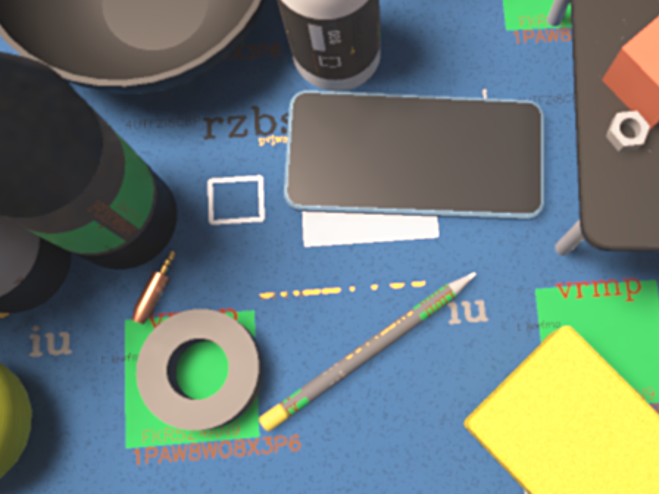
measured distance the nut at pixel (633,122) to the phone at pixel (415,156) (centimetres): 12.8
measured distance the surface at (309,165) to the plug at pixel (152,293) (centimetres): 11.0
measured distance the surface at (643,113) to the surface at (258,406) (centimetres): 24.9
